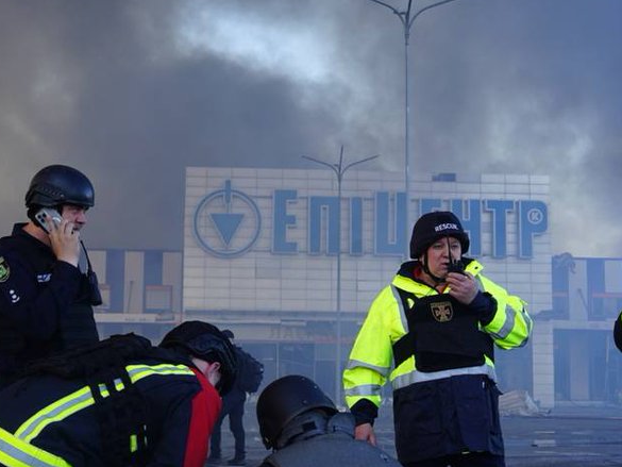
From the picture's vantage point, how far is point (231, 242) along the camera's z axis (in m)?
46.1

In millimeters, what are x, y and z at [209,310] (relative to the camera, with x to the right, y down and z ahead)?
(-5183, 3932, 45365)

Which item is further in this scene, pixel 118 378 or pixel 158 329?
pixel 158 329

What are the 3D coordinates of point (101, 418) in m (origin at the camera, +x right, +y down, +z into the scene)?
(-0.62, 0.55, 2.60)

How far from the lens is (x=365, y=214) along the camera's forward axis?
46.8 meters

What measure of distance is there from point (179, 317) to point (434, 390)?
44.7 metres

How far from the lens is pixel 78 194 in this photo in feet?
12.1

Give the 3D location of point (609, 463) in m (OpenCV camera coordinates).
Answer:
(4.04, 3.12, 12.16)

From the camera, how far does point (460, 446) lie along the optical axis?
386cm

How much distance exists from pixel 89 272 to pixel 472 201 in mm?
44423

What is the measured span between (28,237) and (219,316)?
42.2m

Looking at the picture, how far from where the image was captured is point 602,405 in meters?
45.4

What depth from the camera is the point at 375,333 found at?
423 centimetres

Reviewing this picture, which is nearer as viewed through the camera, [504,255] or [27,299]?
[27,299]

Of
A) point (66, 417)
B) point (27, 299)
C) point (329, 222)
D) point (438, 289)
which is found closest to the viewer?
point (66, 417)

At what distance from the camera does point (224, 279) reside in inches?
1803

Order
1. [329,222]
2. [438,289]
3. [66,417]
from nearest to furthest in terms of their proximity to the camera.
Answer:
[66,417], [438,289], [329,222]

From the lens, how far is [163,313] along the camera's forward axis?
5034 centimetres

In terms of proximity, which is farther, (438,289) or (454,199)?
(454,199)

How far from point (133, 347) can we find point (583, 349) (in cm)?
5154

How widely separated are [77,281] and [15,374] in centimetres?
48

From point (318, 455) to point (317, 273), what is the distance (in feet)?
143
